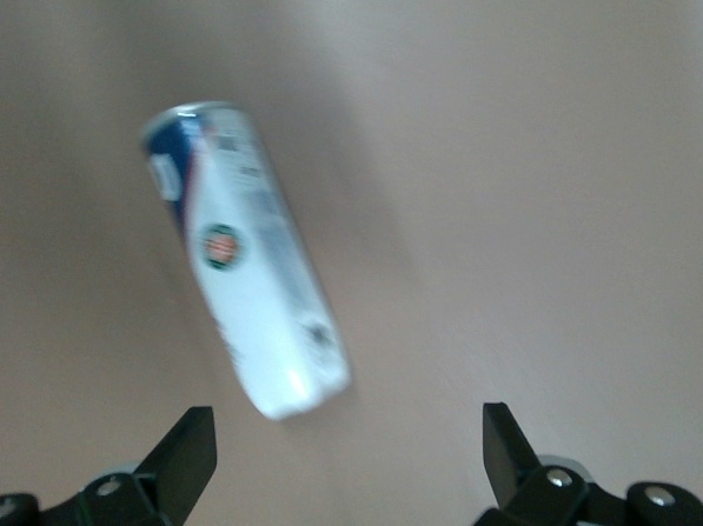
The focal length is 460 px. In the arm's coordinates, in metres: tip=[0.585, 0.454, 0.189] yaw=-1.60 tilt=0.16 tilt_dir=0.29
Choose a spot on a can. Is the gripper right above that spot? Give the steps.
Can: pixel (247, 263)
Going straight down, the gripper lands at: (376, 328)
Error right in the picture ≈ -0.073 m
Error up in the picture ≈ 0.054 m
Picture right, in the arm's axes = (cos(yaw), sin(yaw)) = (cos(-1.60), sin(-1.60)) = (-0.029, -1.000)
Picture up, in the arm's axes = (-sin(yaw), cos(yaw)) = (1.000, -0.029)
Move = error right × picture right + error up × picture up = -0.073 × (-0.029, -1.000) + 0.054 × (1.000, -0.029) = (0.056, 0.071) m
Goal = tip + move = (0.585, 0.454) + (0.056, 0.071) = (0.641, 0.525) m
Length of the move = √(0.056² + 0.071²) = 0.090 m
Lined up (within 0.02 m)? 0.090 ≥ 0.02, so no
